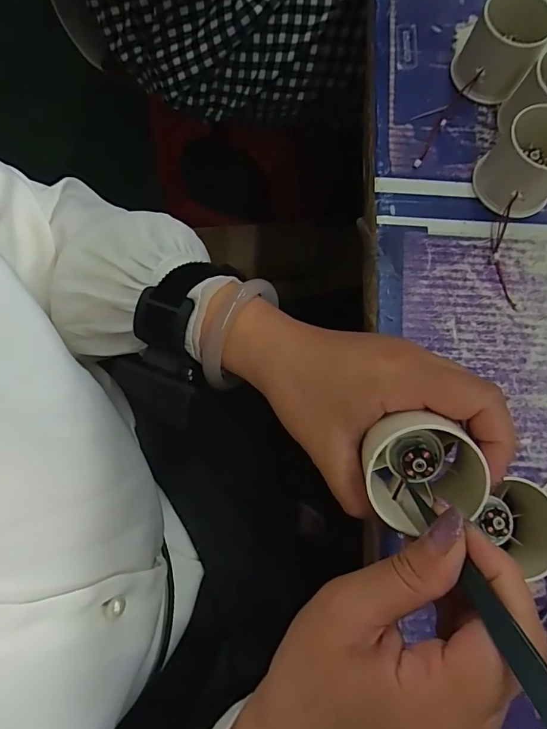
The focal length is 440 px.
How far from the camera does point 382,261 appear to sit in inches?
12.24

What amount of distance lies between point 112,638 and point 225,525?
10.7cm

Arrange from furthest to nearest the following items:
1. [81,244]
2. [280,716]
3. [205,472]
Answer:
[205,472] → [81,244] → [280,716]

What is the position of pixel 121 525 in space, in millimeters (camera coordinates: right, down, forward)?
(-74, 78, 221)

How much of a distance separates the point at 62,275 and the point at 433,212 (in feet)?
0.84

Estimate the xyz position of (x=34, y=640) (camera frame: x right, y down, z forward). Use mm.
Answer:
(-94, 108, 180)

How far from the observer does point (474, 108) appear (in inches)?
13.15

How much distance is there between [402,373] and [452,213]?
0.18 metres

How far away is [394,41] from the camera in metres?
0.35

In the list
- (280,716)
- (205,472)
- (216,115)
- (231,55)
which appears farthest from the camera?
(216,115)

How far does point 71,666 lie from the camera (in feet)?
0.62

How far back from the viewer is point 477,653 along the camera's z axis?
141mm

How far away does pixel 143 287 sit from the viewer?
0.869ft

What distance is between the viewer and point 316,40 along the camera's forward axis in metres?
0.48

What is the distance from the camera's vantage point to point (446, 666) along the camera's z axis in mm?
143

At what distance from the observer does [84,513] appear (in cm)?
20.4

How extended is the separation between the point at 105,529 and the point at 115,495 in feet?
0.05

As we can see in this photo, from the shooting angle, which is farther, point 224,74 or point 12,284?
point 224,74

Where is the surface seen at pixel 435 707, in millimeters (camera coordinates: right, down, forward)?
(50, 105, 138)

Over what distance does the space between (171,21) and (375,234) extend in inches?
15.16

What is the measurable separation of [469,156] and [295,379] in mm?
244

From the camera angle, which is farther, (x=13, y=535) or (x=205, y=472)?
(x=205, y=472)

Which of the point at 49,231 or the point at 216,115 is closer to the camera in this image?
the point at 49,231
